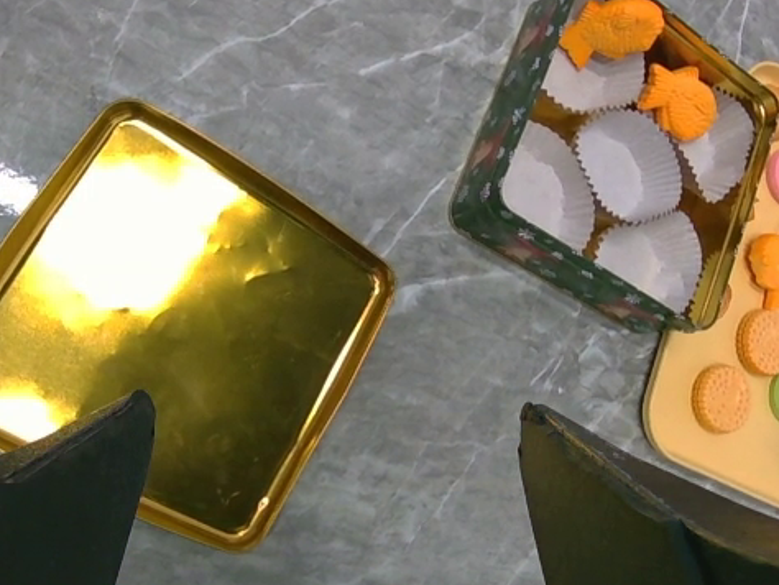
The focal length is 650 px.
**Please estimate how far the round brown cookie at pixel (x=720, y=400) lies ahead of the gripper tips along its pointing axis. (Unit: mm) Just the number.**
170

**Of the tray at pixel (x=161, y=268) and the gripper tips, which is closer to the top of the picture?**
the tray at pixel (x=161, y=268)

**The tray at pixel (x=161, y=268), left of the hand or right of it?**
left

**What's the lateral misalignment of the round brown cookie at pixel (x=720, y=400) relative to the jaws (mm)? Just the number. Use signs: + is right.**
+254

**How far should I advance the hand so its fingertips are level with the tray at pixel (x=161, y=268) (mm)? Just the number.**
153

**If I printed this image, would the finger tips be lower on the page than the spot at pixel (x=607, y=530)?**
no

